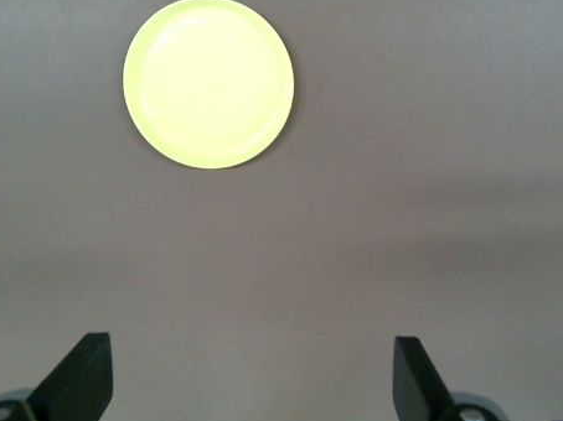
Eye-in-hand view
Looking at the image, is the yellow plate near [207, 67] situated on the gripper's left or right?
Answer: left
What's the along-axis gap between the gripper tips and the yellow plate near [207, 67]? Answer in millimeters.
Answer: 387
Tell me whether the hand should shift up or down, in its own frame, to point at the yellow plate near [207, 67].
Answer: up
